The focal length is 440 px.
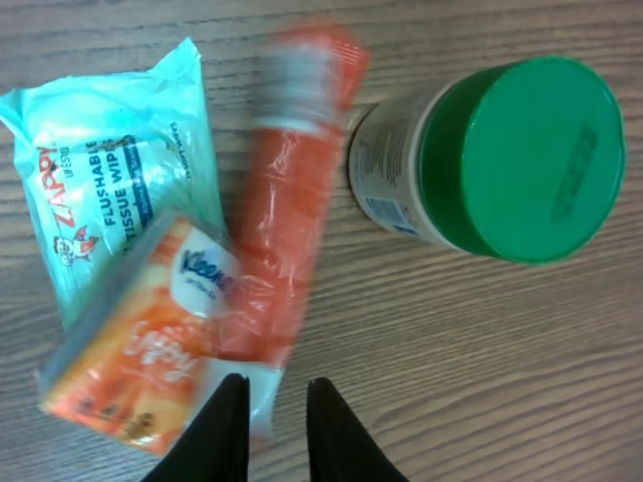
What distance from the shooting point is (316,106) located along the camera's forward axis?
172mm

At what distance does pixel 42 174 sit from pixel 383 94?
150 millimetres

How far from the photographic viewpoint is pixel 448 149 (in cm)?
13.8

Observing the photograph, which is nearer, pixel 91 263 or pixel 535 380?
pixel 91 263

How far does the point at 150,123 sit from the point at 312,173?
0.063 metres

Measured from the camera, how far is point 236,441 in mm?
77

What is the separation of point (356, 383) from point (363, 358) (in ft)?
0.046

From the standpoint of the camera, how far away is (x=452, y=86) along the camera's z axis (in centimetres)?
15.2

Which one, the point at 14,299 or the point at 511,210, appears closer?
the point at 511,210

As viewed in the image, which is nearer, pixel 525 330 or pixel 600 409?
pixel 525 330

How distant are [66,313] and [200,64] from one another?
107mm

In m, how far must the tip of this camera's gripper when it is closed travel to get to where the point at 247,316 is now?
0.063

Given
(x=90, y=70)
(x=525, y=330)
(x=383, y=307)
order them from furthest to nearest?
(x=525, y=330) > (x=383, y=307) > (x=90, y=70)

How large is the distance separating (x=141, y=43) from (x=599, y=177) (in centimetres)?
17.5

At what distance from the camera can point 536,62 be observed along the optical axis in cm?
13.6

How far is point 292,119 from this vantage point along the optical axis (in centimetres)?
16.9

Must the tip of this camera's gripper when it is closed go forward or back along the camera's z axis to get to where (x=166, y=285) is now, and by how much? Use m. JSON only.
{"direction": "forward", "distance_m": 0.047}

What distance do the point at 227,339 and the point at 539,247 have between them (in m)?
0.109

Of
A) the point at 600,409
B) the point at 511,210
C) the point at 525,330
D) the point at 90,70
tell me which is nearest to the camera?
the point at 511,210

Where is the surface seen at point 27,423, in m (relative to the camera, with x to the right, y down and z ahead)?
(-0.125, 0.078, 0.174)

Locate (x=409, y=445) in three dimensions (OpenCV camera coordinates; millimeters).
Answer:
(48, 114, 246)

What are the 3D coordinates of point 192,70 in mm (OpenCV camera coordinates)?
(-50, -65, 162)

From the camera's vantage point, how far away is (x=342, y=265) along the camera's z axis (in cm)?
21.5

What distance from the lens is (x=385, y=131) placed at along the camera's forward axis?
175 millimetres

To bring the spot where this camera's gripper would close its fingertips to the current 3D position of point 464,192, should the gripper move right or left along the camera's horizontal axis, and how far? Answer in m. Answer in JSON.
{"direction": "right", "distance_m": 0.051}

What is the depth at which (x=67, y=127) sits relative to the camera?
14.6 centimetres

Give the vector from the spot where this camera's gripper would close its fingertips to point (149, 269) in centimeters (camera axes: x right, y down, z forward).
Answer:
(-4.8, -2.5, 4.5)
